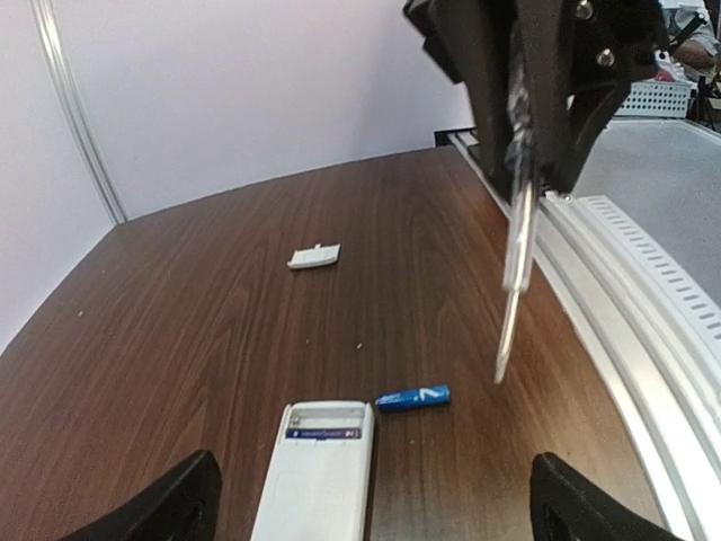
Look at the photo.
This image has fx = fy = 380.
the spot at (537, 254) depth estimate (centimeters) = 31.5
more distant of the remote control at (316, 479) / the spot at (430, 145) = spot at (430, 145)
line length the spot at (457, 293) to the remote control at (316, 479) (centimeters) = 18.0
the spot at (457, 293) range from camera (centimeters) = 29.4
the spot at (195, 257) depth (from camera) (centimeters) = 45.1
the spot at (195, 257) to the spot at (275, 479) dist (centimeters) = 35.3
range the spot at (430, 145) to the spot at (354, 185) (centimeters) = 21.2
